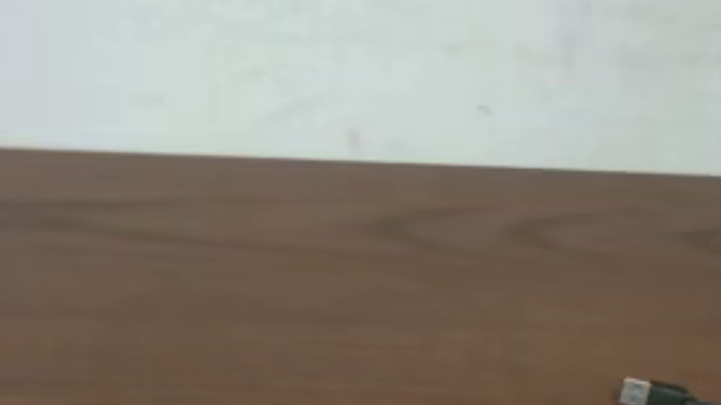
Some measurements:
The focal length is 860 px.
Question: Can you tell how far the surface at (159, 98) is from the camera?
Answer: ~0.613m

Question: Which of the surface at (398, 380) and the surface at (98, 64) is at the front, depth-wise?
Answer: the surface at (398, 380)

Question: Camera-to-surface at (148, 387) range?
Answer: ~0.398m

Question: Distance of the surface at (232, 156) from the lens?
Answer: ~0.624m

